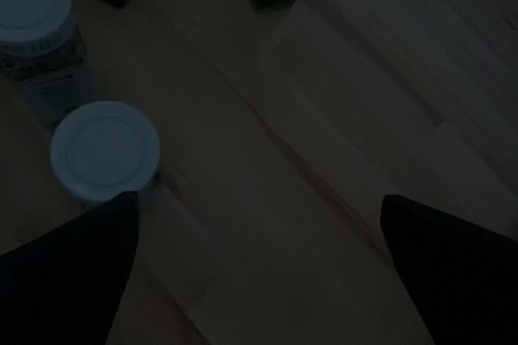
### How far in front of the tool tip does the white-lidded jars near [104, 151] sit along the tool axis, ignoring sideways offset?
4.8 cm

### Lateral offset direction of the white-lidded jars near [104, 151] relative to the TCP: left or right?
left

